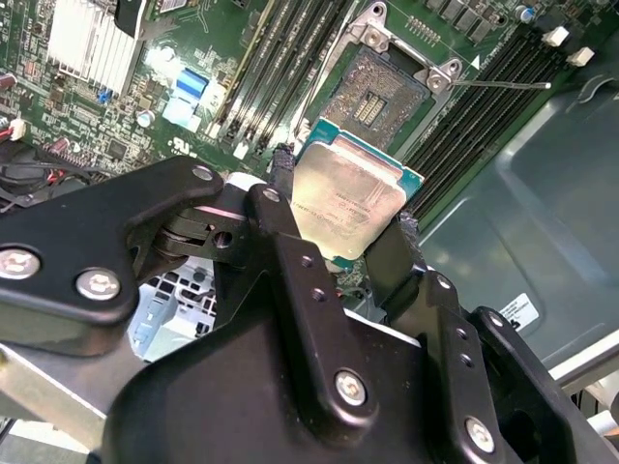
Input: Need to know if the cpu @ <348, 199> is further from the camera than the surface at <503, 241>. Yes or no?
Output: no
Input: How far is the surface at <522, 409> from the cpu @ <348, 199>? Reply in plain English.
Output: Roughly 83 mm in a straight line.
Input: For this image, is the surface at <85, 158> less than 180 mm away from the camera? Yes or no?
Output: no
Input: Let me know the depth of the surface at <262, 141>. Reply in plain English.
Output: Estimated at 254 mm.
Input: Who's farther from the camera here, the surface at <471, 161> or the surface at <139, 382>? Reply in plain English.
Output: The surface at <471, 161> sits farther back.
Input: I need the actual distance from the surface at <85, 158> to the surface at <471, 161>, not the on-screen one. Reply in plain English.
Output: Straight line: 266 mm.
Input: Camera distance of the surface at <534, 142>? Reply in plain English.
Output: Approximately 237 mm.
